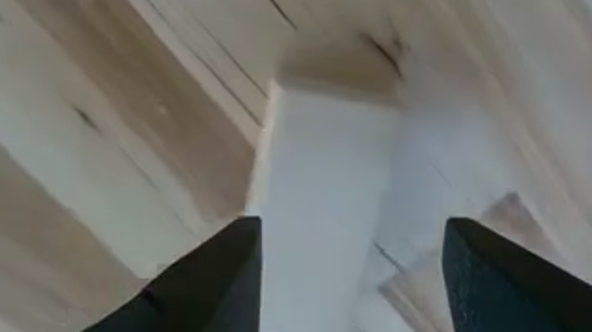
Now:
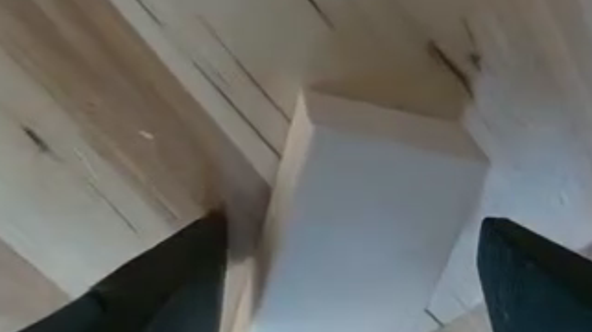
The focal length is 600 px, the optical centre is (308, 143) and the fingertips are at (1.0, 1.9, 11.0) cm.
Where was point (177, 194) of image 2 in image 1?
[187, 157]
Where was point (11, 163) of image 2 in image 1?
[70, 139]
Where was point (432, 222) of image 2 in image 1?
[377, 175]
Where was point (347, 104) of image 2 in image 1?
[308, 83]
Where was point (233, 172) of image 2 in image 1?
[226, 138]
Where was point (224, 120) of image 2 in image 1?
[219, 98]
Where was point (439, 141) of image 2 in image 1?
[378, 109]
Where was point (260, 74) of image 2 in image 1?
[243, 61]
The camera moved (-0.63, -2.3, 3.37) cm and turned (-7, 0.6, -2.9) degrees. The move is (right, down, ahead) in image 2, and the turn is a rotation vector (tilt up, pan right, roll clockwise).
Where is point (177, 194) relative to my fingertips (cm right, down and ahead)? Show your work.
Same point in image 1: (187, 157)
Lens distortion: small
With the camera's turn undone = (187, 157) rotated by (7, -0.6, 2.9) degrees = (181, 77)
Disparity in y = 77 - 194 = -117 px
Pixels from centre = 77 - 143 = -66 px
Depth = (focal length * move down - pixels from centre * move ahead) / disparity = (600 * (-2.3) - (-66) * 3.37) / (-117) = (-1380 - (-222.42)) / (-117) = -1157.58 / (-117) = 9.9 cm
Right of the camera = (x - centre x) * depth / focal length = (177 - 308) * 9.9 / 600 = -2.2 cm
Down from the camera = (y - centre y) * depth / focal length = (194 - 143) * 9.9 / 600 = 0.8 cm
From the fingertips = (right, down, depth) - fingertips = (-2.2, 0.8, 9.9) - (1.0, 1.9, 11.0) = (-3.2, -1.1, -1.1) cm
Is that point where the fingertips would close? maybe
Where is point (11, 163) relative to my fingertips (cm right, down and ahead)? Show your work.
Same point in image 1: (70, 139)
Lens distortion: small
With the camera's turn undone = (70, 139) rotated by (7, -0.6, 2.9) degrees = (63, 53)
Disparity in y = 53 - 163 = -110 px
Pixels from centre = 53 - 143 = -90 px
Depth = (focal length * move down - pixels from centre * move ahead) / disparity = (600 * (-2.3) - (-90) * 3.37) / (-110) = (-1380 - (-303.3)) / (-110) = -1076.7 / (-110) = 9.8 cm
Right of the camera = (x - centre x) * depth / focal length = (11 - 308) * 9.8 / 600 = -4.9 cm
Down from the camera = (y - centre y) * depth / focal length = (163 - 143) * 9.8 / 600 = 0.3 cm
From the fingertips = (right, down, depth) - fingertips = (-4.9, 0.3, 9.8) - (1.0, 1.9, 11.0) = (-5.9, -1.6, -1.2) cm
Is that point where the fingertips would close? no
